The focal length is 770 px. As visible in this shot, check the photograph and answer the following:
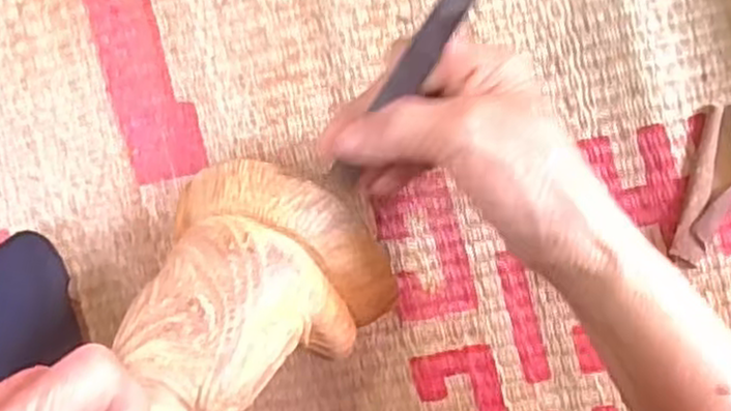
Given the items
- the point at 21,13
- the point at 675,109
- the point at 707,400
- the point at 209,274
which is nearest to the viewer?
the point at 707,400

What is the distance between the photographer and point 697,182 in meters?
0.38

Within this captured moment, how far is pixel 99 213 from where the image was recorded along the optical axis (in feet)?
1.42

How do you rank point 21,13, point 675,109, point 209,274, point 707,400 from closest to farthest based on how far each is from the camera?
point 707,400
point 209,274
point 675,109
point 21,13

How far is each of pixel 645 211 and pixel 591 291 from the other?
0.11 meters

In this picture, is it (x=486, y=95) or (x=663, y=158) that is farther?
(x=663, y=158)

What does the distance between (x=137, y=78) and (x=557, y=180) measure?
0.24m

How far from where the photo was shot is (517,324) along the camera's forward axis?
1.331 ft

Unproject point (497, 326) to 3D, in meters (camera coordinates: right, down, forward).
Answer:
(0.070, 0.064, 0.407)

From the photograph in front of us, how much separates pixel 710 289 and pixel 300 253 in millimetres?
209

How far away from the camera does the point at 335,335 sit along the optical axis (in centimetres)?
35.4

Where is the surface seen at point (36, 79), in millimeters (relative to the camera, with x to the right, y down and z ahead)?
(-179, -69, 427)

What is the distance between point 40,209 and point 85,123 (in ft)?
0.18

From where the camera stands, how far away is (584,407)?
403 mm

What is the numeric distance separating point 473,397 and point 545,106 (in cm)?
15.9

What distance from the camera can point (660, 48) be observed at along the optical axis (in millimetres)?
380

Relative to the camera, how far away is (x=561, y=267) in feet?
0.97

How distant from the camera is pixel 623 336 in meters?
0.29

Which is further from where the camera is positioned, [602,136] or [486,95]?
[602,136]

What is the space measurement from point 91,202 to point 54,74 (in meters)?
0.07

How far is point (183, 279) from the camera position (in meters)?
0.33

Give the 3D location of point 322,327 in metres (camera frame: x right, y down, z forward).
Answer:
(-0.019, 0.055, 0.348)
